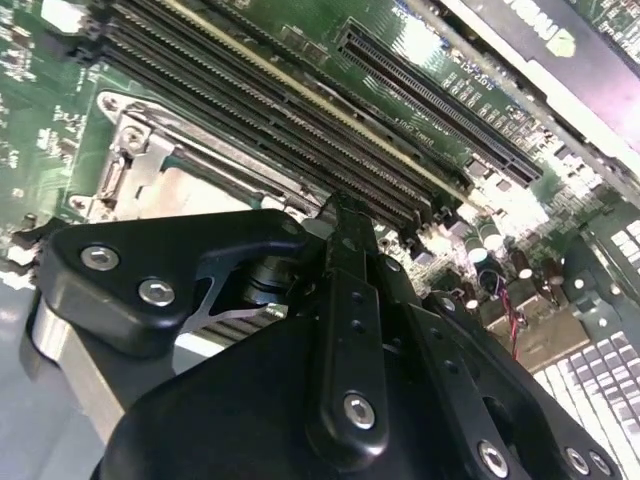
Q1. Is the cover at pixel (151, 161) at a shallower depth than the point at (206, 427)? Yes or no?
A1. no

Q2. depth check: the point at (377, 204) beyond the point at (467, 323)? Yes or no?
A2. yes

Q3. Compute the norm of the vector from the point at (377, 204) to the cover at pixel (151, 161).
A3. 9.4 centimetres

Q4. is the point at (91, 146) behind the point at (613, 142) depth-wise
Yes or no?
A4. yes

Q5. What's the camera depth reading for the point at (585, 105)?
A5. 6.9 centimetres

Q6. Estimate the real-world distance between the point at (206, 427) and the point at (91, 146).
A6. 14.2 centimetres

